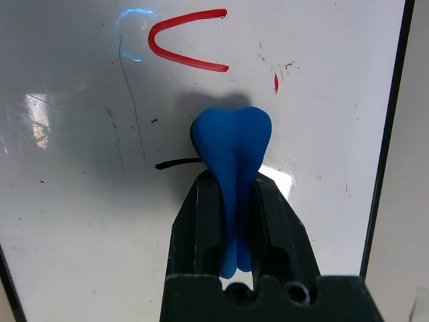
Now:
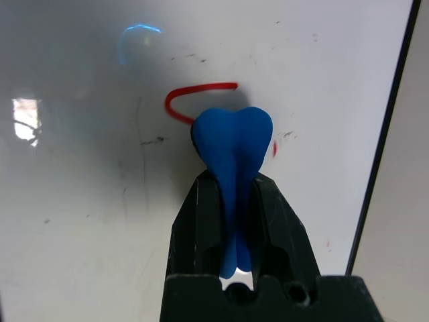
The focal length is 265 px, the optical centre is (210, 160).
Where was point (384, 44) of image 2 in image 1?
out of view
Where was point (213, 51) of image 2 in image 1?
out of view
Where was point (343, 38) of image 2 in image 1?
out of view
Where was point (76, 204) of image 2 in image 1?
[56, 170]
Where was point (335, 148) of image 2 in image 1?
[335, 84]
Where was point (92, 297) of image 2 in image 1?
[89, 267]
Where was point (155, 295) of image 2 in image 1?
[154, 262]
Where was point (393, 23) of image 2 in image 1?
out of view
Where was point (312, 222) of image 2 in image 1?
[318, 171]
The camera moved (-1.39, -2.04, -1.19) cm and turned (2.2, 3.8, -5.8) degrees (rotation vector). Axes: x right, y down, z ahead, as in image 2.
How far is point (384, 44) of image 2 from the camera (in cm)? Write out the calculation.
Same point in image 1: out of view, so can't triangulate
Depth ~ 14.0 cm
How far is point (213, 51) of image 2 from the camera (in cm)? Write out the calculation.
Same point in image 1: out of view, so can't triangulate
Depth ~ 12.3 cm
